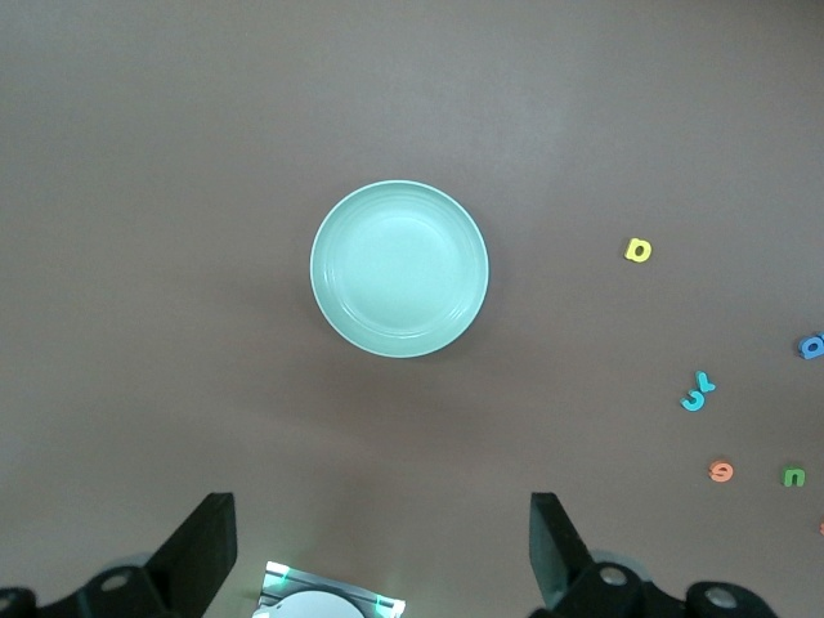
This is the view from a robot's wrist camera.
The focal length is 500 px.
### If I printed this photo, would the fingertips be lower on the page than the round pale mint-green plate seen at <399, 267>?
yes

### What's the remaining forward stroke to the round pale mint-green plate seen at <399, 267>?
413 millimeters

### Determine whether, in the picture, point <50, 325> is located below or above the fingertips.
above

